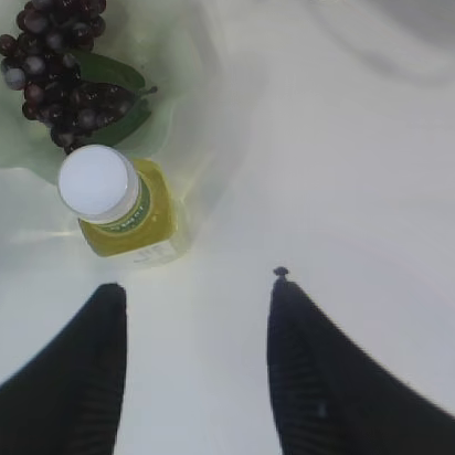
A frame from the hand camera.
Sideways move to line up with the white cap @ (99, 180), please. In inches, please. A rough figure will do.
left 2 in
The bottle @ (118, 197) is to the right of the end effector, true?
no
how far forward along the tool axis is the bottle @ (118, 197) relative to the finger tips
In inches, please. A rough figure will do.
approximately 6 in
Tell me whether the jaws would still fall short of the white cap @ (99, 180) once pushed 12 in along their axis.
no
